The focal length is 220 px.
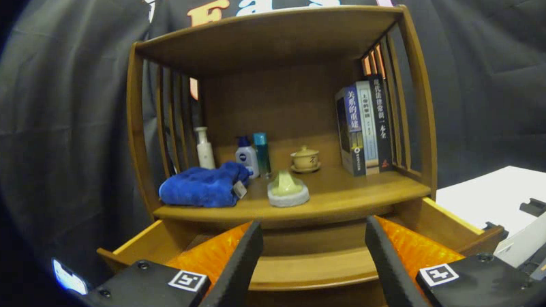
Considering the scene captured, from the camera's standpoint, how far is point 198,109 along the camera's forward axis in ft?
2.22

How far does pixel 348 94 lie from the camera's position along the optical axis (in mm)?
465

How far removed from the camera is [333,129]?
0.63 m

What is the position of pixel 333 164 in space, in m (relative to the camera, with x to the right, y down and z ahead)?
(0.181, 0.039, 0.647)

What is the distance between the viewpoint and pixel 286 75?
0.63 m

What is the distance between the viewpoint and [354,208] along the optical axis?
341mm

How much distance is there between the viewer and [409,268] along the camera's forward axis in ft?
0.25

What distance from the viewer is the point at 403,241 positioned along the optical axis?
102 millimetres

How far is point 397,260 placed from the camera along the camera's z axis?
84 millimetres

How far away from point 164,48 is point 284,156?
1.575ft

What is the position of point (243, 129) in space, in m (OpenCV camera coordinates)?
(-0.094, -0.085, 0.686)
